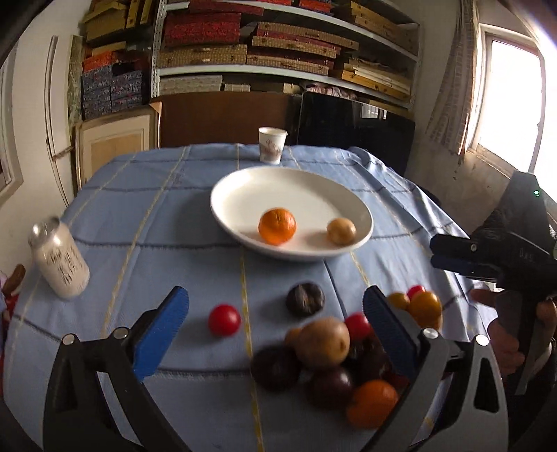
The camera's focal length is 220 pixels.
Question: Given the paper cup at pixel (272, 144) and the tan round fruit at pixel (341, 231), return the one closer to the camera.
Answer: tan round fruit

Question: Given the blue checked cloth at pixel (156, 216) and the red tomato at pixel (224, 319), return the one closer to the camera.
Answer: red tomato

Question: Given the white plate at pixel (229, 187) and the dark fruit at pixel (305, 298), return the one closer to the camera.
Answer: dark fruit

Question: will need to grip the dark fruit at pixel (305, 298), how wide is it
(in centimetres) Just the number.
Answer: 4

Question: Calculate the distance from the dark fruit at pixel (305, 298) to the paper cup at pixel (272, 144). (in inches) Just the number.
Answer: 16

